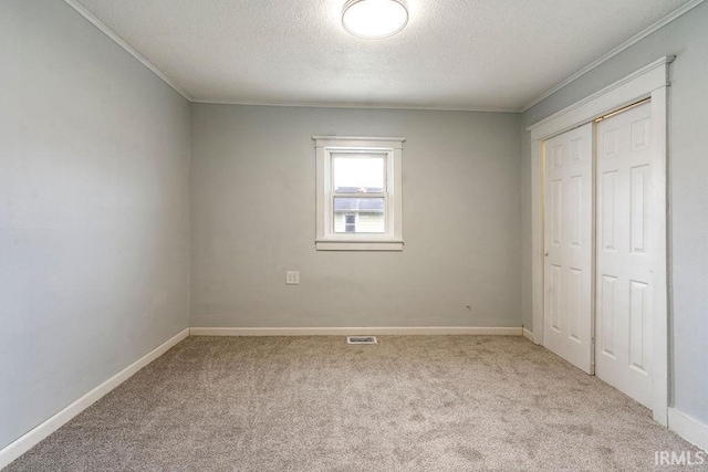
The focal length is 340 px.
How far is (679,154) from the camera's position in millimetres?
1930

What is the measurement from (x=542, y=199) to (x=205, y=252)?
345cm

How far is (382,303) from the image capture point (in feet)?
11.9

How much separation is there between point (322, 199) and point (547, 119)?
2279 mm

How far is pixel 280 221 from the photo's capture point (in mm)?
3578

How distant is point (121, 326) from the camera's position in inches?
95.8

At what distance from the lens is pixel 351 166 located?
371 centimetres

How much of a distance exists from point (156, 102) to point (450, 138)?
2836 millimetres

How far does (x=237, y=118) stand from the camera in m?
3.53

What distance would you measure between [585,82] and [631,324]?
187 cm

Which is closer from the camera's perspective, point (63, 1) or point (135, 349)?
point (63, 1)

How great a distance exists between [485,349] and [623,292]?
49.2 inches

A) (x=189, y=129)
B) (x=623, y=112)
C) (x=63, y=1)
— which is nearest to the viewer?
(x=63, y=1)

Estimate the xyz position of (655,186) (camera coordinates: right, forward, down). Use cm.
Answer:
(184, 205, -30)

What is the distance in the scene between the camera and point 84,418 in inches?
79.0

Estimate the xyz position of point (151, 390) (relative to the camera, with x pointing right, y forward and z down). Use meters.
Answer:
(-1.42, 2.36, 1.08)

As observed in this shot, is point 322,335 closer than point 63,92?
No

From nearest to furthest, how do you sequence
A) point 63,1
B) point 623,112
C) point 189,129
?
point 63,1 < point 623,112 < point 189,129

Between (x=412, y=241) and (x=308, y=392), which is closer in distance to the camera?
(x=308, y=392)

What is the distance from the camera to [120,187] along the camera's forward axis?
2414 mm

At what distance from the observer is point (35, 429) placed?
1.76 meters

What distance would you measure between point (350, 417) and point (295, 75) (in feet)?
8.69

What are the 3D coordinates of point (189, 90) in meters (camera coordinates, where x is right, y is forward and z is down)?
(-1.58, 3.25, -1.41)
